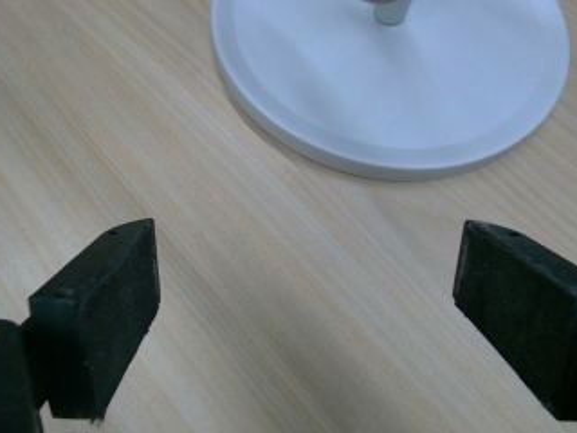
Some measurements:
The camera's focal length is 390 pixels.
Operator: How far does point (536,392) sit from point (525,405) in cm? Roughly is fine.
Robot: Roughly 12 cm
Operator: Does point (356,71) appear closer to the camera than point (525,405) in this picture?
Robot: Nope
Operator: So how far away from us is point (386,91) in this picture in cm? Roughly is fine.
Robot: Roughly 21 cm
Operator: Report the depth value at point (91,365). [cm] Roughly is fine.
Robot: Roughly 6 cm
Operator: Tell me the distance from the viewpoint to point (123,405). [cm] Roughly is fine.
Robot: Roughly 16 cm
